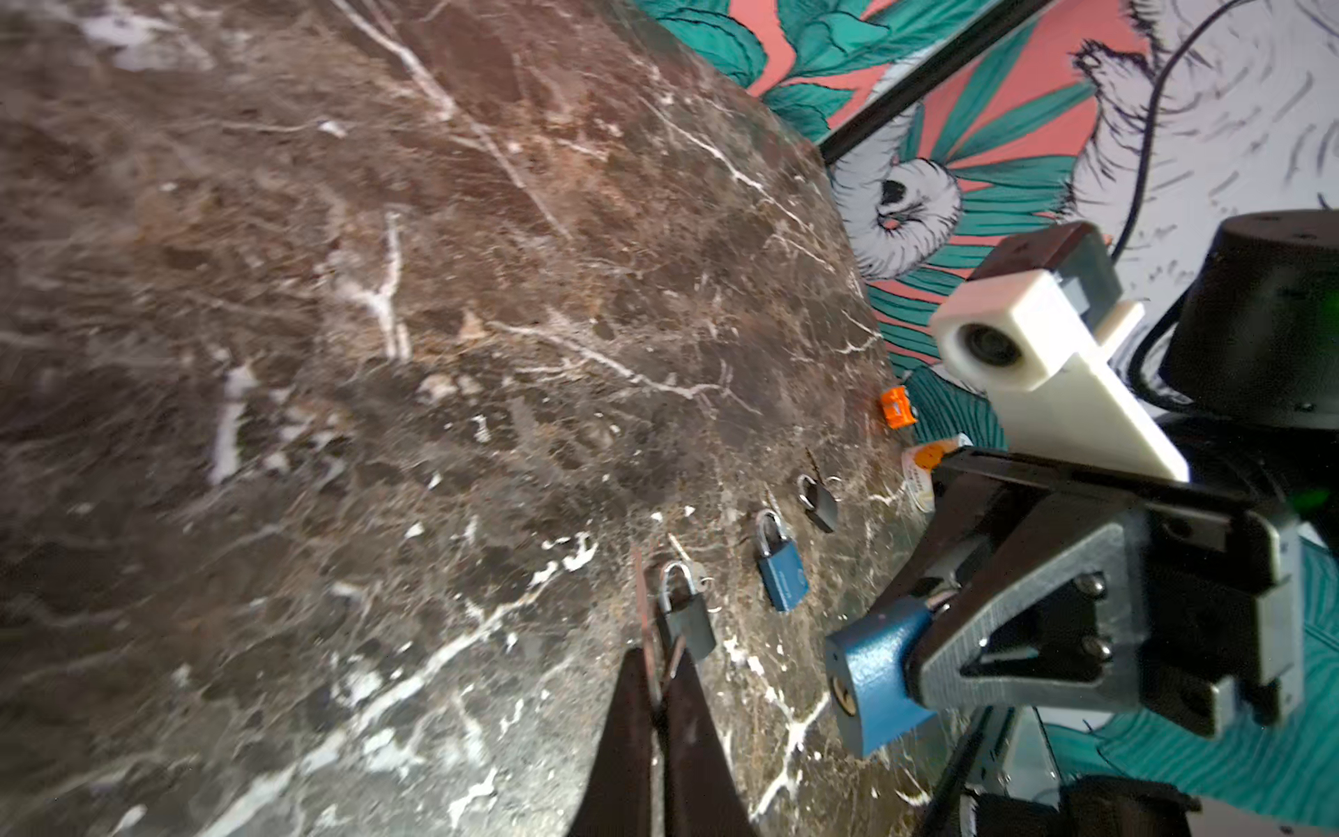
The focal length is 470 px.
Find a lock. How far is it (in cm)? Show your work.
Location: (685, 620)
Opposite edges: (656, 619), (706, 605)
Apparent size = √((706 - 656)² + (619 - 605)²) = 52 px
True size ≈ 3.0 cm
Distance from the camera = focal length × true size / apparent size = 470 × 3.0 / 52 = 27.1 cm
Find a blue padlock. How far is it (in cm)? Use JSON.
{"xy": [778, 556], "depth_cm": 32.3}
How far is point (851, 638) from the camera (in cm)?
14.6
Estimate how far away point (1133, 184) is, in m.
0.536
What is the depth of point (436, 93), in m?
0.263
